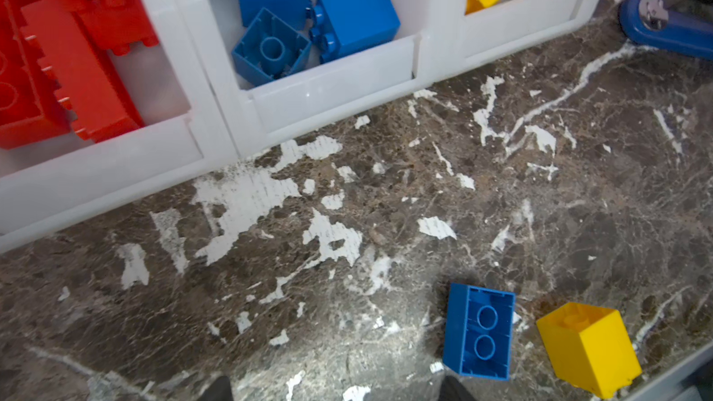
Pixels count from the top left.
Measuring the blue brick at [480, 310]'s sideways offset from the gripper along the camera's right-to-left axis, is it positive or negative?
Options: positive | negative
negative

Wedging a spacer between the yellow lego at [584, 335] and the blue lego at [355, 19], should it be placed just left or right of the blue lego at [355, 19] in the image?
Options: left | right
right

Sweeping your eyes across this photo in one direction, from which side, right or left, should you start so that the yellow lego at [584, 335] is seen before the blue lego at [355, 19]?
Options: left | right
right

